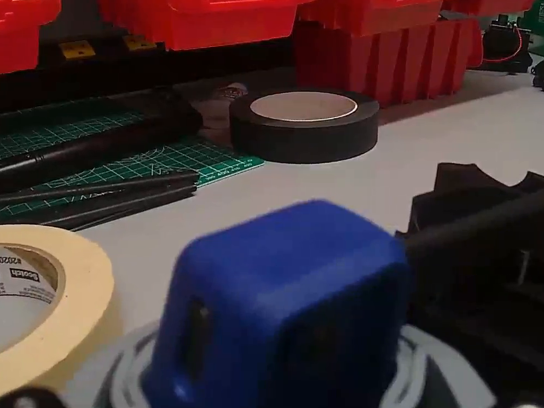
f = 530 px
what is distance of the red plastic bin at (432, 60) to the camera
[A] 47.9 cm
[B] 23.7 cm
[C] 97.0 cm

A

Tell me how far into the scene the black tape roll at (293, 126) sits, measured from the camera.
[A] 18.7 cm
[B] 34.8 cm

B

